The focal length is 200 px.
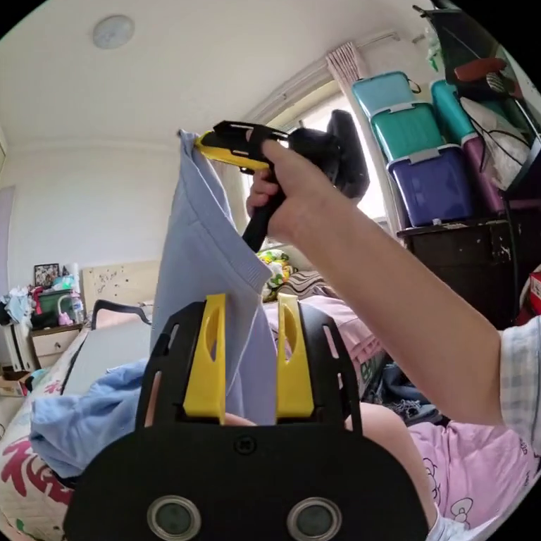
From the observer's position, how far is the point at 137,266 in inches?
76.81

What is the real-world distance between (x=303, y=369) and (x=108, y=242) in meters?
2.52

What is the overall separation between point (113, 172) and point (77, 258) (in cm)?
118.3

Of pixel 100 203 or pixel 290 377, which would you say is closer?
pixel 290 377

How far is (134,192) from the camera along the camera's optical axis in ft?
6.67

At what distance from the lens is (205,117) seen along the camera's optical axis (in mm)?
2023

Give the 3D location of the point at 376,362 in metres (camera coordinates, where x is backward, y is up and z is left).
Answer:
(-0.534, -0.278, -0.340)

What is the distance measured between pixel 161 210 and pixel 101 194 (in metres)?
0.82

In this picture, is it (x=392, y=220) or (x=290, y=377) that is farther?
(x=392, y=220)

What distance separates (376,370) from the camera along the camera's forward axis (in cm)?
53.2

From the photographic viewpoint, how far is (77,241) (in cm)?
150.9

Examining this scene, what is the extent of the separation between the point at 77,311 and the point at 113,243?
0.90 metres

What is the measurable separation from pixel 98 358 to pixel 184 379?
0.67 m

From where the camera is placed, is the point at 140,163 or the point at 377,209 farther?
the point at 140,163

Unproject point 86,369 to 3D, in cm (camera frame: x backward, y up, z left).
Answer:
(-34.7, -26.2, 50.1)

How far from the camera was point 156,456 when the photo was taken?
33mm

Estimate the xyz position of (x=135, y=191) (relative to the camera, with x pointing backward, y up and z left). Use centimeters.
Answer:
(-204.7, 105.1, 167.3)

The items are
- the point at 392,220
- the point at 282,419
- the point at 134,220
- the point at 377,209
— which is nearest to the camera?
the point at 282,419

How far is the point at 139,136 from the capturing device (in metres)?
1.95

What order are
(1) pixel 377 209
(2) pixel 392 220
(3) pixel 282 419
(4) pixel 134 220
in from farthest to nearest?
(4) pixel 134 220 → (1) pixel 377 209 → (2) pixel 392 220 → (3) pixel 282 419

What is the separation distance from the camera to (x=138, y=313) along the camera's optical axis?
1443 millimetres

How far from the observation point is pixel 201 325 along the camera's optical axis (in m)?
0.09

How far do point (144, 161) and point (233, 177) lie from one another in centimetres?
129.0
